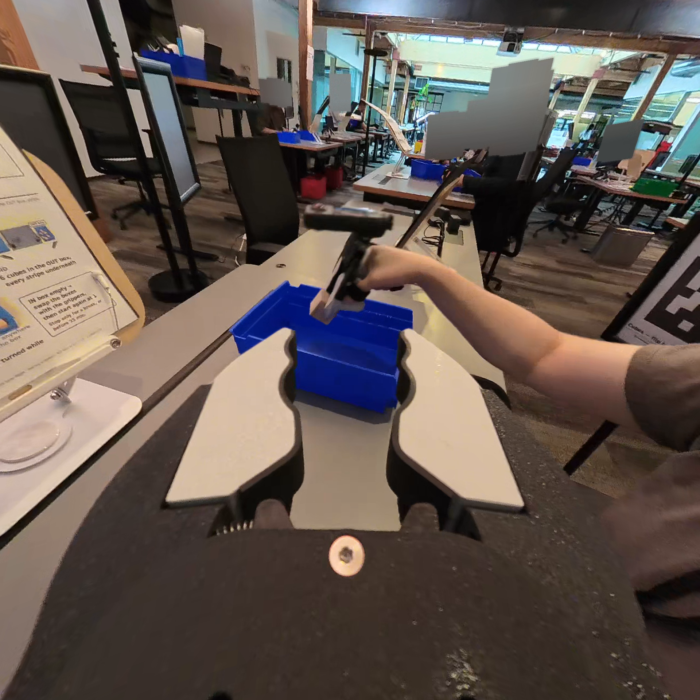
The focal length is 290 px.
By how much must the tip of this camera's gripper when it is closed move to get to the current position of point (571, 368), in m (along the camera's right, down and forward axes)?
(0.303, 0.033, 0.256)

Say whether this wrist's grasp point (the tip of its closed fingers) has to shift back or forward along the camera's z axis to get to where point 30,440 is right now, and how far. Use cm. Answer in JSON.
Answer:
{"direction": "forward", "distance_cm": 24.7}

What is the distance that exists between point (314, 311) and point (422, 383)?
16.94 inches

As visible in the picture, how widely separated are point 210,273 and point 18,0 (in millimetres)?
3914

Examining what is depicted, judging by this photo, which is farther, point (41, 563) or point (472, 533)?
point (41, 563)

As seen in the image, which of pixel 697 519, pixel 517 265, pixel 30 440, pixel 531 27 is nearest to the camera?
pixel 697 519

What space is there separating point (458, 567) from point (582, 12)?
275.31 inches

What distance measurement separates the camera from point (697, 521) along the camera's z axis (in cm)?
26.1

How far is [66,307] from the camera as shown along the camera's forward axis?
0.34 m

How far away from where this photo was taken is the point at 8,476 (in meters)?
0.36

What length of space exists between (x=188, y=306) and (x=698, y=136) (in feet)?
23.92

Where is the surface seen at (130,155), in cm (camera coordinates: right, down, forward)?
(-213.7, -189.6, 286.2)

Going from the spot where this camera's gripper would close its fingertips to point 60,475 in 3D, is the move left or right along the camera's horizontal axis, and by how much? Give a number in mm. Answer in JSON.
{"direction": "left", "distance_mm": 363}

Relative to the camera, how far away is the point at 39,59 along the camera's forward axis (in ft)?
10.83

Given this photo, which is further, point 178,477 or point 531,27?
point 531,27

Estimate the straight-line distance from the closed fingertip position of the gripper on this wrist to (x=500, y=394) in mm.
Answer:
509

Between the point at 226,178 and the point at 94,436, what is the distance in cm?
570.4

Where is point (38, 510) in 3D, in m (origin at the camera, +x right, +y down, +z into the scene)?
(-0.364, 0.188, 0.343)

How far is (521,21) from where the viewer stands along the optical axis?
170.39 inches

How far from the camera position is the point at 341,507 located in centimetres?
38.0

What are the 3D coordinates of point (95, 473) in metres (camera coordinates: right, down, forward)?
(-0.329, 0.160, 0.380)

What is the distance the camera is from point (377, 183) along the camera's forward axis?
6.373ft

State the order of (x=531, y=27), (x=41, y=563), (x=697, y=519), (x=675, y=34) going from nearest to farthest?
(x=697, y=519) → (x=41, y=563) → (x=675, y=34) → (x=531, y=27)

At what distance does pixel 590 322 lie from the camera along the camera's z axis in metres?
2.35

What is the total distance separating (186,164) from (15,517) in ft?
3.14

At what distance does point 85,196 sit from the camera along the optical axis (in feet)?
2.61

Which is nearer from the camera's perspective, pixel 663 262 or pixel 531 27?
pixel 663 262
